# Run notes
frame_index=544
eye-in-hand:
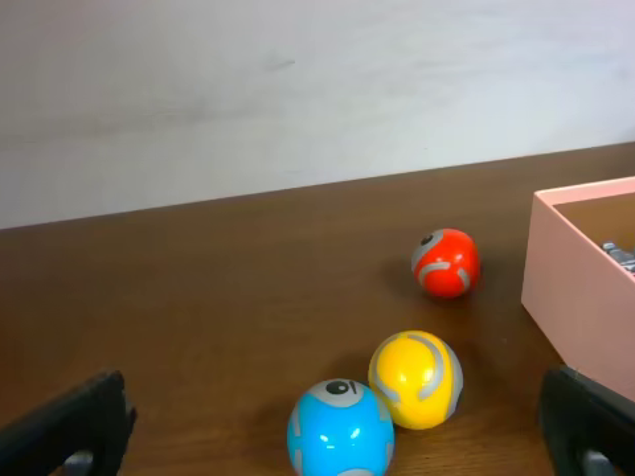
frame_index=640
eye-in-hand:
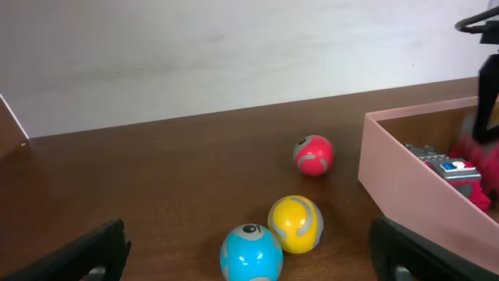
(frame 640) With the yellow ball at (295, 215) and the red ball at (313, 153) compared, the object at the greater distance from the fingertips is the red ball.
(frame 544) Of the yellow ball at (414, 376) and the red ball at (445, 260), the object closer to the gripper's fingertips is the yellow ball.
